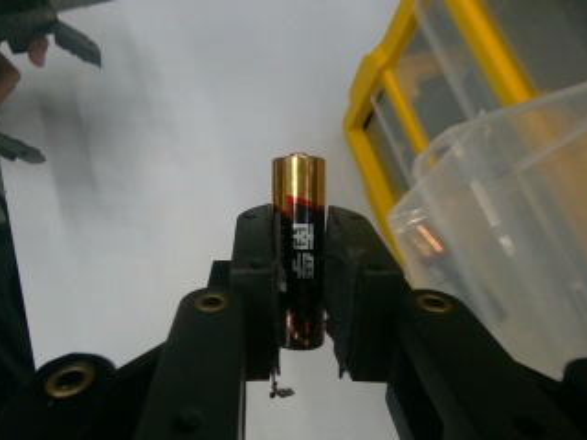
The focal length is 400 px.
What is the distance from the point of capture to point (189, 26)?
45.3cm

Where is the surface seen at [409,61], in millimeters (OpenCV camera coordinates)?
(82, -113, 290)

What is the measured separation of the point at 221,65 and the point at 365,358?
0.425 m

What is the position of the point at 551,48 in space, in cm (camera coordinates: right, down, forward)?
(11.8, -7.9, 19.3)

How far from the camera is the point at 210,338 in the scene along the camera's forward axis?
0.061 metres

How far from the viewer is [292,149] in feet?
1.387

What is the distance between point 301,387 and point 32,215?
1.016ft

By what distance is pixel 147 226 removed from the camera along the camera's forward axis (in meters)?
0.385

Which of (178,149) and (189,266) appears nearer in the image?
(189,266)

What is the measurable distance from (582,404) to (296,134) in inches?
15.29

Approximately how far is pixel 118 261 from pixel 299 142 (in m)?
0.221

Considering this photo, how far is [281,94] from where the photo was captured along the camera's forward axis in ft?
1.441

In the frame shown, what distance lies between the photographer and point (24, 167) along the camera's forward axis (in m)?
0.388

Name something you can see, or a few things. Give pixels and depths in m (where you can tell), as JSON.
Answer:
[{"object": "clear plastic drawer", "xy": [532, 228]}, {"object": "gold-and-black battery", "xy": [298, 241], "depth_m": 0.104}]

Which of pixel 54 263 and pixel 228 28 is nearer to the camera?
pixel 54 263

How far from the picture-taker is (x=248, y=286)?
7.7cm

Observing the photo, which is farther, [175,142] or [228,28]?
[228,28]

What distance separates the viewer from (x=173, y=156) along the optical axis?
40.7 cm
